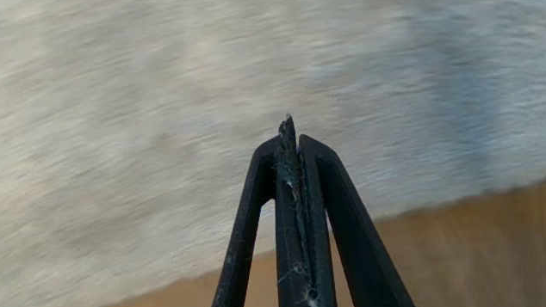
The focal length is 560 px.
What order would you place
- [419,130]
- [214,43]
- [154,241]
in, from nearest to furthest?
[214,43]
[419,130]
[154,241]

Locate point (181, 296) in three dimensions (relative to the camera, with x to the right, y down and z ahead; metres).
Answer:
(-0.067, 0.104, 0.401)

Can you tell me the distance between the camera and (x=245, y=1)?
279mm

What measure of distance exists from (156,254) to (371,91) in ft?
0.575

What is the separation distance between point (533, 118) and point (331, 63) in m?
0.118

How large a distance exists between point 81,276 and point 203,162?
12.7cm

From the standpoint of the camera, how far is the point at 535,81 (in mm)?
306

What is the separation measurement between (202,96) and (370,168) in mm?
110

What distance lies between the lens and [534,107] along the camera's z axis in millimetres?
314

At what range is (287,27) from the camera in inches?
11.32

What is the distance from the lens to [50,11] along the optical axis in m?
0.274

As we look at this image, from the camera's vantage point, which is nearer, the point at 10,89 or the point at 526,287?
the point at 10,89

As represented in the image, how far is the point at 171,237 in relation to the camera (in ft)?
1.181

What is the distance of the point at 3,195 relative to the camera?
333 mm

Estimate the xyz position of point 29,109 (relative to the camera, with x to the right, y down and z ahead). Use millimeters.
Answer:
(-134, -24, 303)

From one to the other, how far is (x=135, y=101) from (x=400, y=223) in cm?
19.2

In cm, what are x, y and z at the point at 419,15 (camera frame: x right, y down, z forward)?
(7.3, -6.9, 28.8)

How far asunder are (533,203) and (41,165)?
31.5 centimetres

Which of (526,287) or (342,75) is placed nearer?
(342,75)

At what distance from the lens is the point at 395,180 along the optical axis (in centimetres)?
34.3

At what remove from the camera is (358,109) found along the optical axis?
31.6cm

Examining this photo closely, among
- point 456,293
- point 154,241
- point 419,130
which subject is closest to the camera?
point 419,130

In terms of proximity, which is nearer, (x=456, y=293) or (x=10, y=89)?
(x=10, y=89)
